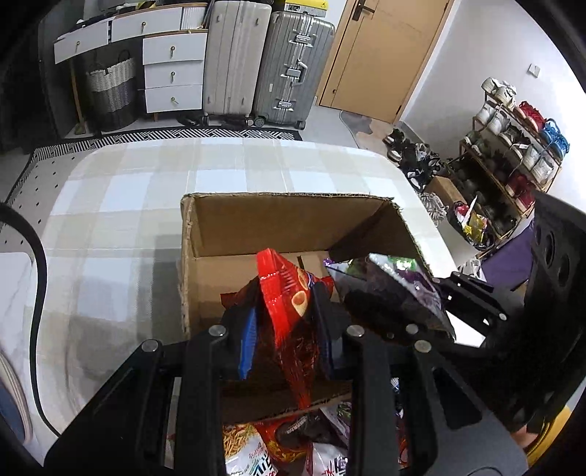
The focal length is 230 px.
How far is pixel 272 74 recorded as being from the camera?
1.223 m

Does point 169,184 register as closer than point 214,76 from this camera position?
Yes

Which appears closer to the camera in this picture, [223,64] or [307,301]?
[307,301]

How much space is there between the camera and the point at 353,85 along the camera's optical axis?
199.0cm

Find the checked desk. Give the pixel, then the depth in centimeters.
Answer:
[147,190], 31.4 centimeters

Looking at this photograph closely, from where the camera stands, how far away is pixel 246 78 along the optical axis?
4.083 ft

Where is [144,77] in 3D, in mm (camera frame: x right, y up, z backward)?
(-1031, 1088, -1066)

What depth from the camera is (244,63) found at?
1138 mm

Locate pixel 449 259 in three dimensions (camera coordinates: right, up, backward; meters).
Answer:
(0.356, -0.066, -0.403)

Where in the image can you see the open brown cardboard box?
(293,227)

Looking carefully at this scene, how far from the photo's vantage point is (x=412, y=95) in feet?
7.046

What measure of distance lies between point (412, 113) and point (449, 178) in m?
1.309

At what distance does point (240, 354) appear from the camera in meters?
0.069

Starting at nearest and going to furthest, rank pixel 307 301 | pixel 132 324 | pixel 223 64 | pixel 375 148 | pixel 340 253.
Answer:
1. pixel 307 301
2. pixel 132 324
3. pixel 340 253
4. pixel 223 64
5. pixel 375 148

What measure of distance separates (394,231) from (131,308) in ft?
1.050

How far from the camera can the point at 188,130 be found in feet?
4.638

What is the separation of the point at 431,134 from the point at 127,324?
284.9cm

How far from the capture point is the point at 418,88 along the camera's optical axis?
2.050m

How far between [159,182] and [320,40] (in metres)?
1.387
